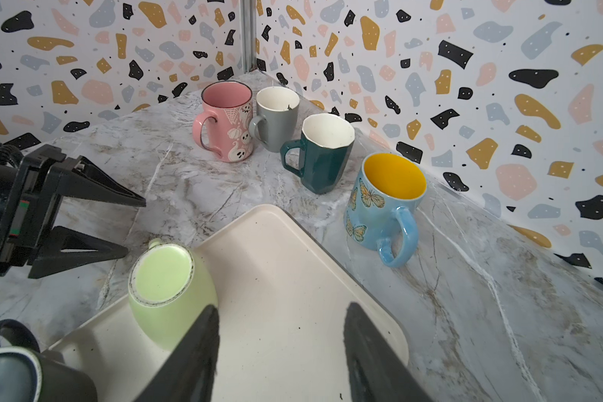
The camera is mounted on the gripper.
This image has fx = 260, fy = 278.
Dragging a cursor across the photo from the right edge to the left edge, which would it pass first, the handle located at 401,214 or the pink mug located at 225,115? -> the handle
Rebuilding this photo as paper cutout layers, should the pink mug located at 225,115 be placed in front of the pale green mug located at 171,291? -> no
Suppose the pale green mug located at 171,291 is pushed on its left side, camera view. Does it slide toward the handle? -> yes
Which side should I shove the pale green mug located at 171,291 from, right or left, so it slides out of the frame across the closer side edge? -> right
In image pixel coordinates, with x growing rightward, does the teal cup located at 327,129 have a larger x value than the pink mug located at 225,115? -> yes
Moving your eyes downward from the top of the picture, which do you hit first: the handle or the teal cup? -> the teal cup
